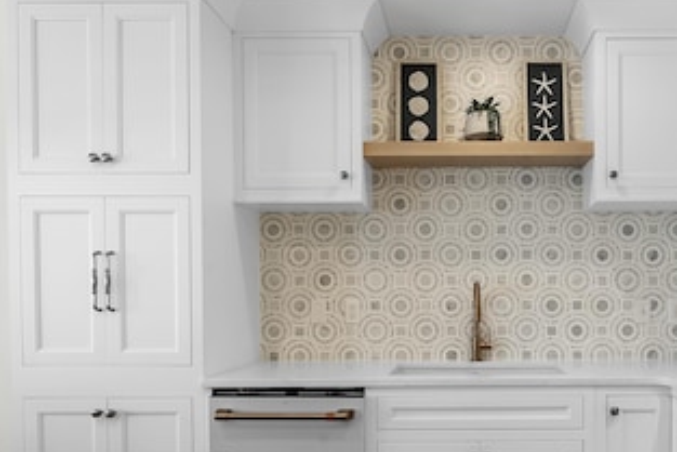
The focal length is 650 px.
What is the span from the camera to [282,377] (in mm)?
2651

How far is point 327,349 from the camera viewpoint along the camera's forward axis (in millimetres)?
3189

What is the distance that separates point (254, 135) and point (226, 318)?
80 centimetres

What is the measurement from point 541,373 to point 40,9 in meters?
2.47

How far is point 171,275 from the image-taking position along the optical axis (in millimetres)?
2664

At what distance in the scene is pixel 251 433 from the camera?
259cm

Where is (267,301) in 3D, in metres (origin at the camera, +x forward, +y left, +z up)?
(3.26, 0.32, -0.37)

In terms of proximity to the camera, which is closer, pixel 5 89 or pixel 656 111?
pixel 656 111

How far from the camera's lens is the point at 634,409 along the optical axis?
2356mm

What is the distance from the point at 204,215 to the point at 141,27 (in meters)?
0.76

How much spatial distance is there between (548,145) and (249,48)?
1357 mm

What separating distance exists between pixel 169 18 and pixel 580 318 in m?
2.18

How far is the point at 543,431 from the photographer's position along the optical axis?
242cm

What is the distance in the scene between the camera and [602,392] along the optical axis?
2.38m

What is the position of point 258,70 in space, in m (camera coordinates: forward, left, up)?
(2.97, 0.32, 0.67)

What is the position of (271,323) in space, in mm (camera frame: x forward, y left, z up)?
(3248, 299, -477)

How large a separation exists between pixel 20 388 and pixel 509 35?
258 centimetres

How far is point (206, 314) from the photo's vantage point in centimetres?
266

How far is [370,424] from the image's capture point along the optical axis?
8.35 ft

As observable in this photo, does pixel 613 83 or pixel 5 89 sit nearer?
pixel 613 83

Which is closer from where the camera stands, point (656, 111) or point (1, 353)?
point (656, 111)
